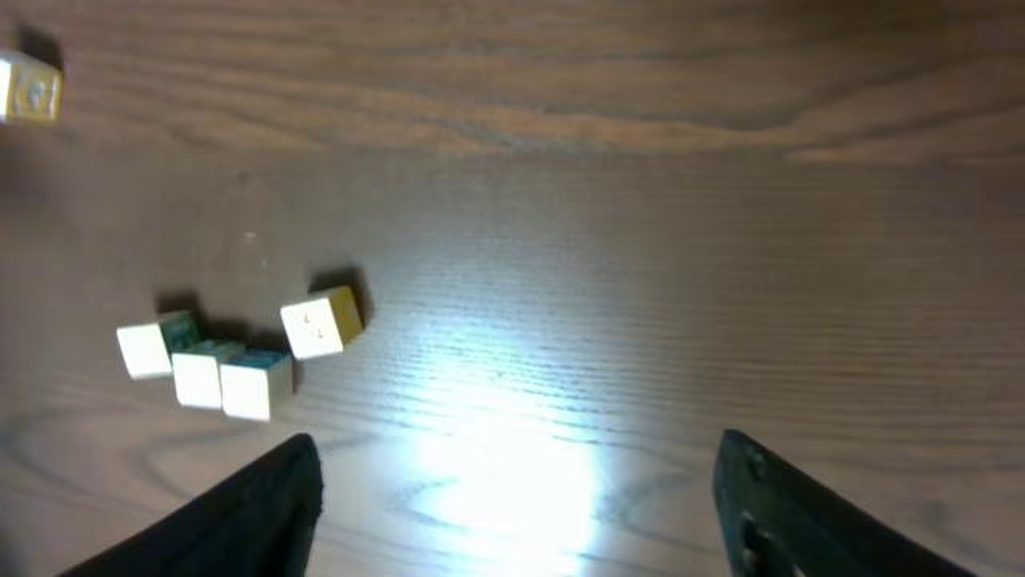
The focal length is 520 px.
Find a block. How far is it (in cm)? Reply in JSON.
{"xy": [322, 321], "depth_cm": 28.5}
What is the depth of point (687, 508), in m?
0.309
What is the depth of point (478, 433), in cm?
32.0
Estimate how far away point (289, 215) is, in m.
0.308
